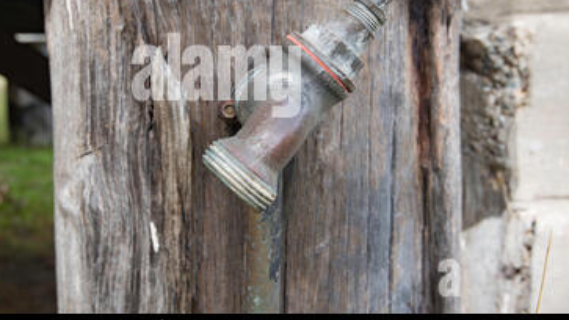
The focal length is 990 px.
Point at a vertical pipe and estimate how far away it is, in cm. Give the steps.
Location: (264, 258)
Endpoints: (260, 312), (281, 173)
Apparent span = √((281 - 260)² + (312 - 173)²) = 141 px
Physical span ≈ 5.7 cm
Distance from the camera = focal length × physical span / apparent span = 990 × 5.7 / 141 = 40.0 cm
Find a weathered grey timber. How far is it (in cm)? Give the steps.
Location: (159, 146)
Endpoints: (55, 115), (460, 174)
Apparent span = √((460 - 55)² + (174 - 115)²) = 409 px
Physical span ≈ 17.0 cm
Distance from the camera = focal length × physical span / apparent span = 990 × 17.0 / 409 = 41.1 cm
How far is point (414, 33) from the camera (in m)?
0.43
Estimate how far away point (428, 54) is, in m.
0.43
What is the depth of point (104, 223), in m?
0.41
